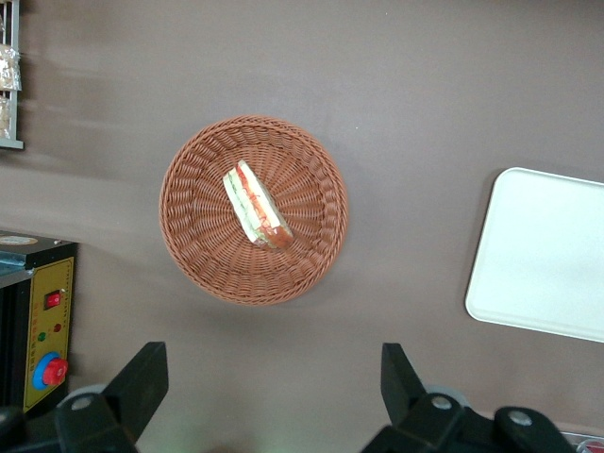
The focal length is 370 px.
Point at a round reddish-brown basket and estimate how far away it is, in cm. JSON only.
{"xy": [198, 236], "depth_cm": 61.2}
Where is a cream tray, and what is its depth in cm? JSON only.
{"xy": [548, 254], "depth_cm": 61.8}
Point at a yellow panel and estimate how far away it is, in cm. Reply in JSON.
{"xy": [42, 321], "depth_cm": 56.3}
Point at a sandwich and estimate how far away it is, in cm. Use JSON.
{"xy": [254, 208], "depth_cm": 51.2}
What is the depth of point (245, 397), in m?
0.665
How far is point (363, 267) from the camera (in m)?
0.628
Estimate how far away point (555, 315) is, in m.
0.632
